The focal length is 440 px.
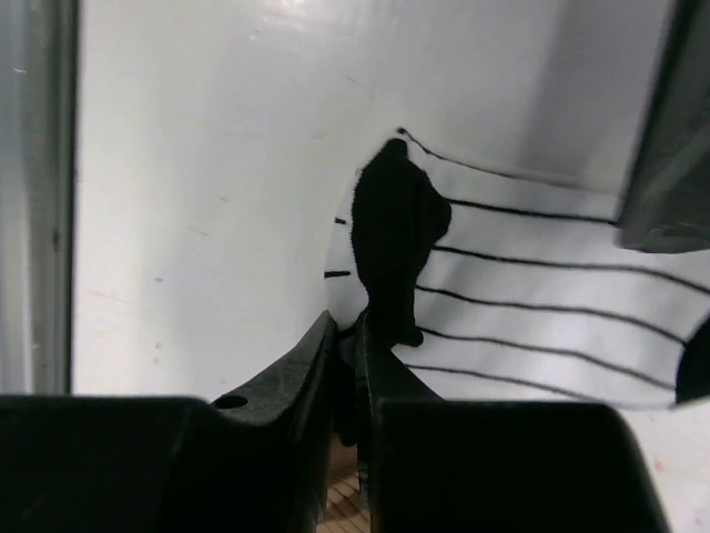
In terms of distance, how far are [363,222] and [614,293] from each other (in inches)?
3.56

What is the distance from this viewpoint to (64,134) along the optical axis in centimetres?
14.3

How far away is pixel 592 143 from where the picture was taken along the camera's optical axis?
13.5 centimetres

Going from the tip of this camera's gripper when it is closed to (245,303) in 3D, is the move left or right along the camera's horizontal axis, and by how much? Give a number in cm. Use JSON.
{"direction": "left", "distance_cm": 3.9}

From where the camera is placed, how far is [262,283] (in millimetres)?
160

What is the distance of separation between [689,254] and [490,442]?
0.493 feet

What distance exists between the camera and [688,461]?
0.597 ft

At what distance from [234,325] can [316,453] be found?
91 millimetres

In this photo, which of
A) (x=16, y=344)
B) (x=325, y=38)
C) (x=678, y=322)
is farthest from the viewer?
(x=16, y=344)

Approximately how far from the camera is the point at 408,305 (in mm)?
151

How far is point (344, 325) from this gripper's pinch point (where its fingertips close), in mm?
6

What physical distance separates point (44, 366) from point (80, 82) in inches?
4.64

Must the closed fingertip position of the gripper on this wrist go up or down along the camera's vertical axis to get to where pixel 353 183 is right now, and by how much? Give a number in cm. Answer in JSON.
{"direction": "up", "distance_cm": 4.5}

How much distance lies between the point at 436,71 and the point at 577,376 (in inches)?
4.75

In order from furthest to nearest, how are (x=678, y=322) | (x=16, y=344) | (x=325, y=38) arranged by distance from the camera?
1. (x=16, y=344)
2. (x=678, y=322)
3. (x=325, y=38)

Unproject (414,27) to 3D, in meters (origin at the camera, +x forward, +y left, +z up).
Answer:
(0.125, -0.015, 0.069)

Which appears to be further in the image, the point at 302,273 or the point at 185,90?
the point at 302,273

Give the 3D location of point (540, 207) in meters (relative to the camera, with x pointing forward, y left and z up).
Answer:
(0.143, -0.058, 0.019)

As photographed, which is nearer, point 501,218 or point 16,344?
point 501,218

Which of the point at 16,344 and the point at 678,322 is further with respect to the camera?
the point at 16,344

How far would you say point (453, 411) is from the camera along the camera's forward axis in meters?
0.033

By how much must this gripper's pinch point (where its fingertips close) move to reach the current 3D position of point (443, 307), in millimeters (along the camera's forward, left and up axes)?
(7, -34, 3)

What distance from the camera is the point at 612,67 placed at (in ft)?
0.415

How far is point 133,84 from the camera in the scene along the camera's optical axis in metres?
0.136

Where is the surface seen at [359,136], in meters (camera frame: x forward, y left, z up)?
(0.138, 0.001, 0.041)

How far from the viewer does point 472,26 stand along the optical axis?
0.125 meters

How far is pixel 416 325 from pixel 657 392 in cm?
9.5
